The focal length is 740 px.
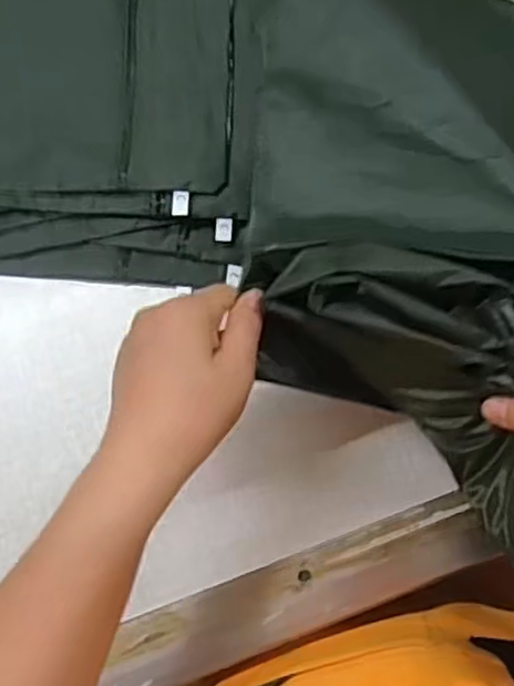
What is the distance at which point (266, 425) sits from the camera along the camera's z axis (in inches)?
19.61

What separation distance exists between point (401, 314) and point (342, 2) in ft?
0.63

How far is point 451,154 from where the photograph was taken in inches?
16.24

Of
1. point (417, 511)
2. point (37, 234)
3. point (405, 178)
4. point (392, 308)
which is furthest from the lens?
point (37, 234)

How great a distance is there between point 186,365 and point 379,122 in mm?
181

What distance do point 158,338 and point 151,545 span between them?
17.8 cm

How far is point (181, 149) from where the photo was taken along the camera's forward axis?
0.51 m

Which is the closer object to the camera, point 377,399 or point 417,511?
point 377,399

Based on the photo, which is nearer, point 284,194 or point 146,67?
point 284,194

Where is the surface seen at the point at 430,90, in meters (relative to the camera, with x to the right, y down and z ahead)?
(0.099, -0.144, 0.422)

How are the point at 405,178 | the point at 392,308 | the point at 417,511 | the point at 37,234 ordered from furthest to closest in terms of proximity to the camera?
the point at 37,234, the point at 417,511, the point at 405,178, the point at 392,308

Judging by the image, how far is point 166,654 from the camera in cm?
47.5

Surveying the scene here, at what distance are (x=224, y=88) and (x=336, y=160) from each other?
0.457ft

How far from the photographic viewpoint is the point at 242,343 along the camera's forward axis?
1.205ft

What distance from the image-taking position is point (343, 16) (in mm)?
430

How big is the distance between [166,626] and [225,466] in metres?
0.11

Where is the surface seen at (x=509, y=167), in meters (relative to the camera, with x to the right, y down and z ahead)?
(0.143, -0.099, 0.413)

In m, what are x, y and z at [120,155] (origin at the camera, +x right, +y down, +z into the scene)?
(-0.092, -0.126, 0.516)

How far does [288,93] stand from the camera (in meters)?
0.42

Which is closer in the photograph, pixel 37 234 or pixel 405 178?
pixel 405 178

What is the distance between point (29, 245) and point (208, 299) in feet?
0.68

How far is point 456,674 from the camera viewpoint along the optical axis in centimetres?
38.8

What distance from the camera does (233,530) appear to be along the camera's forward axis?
19.05 inches
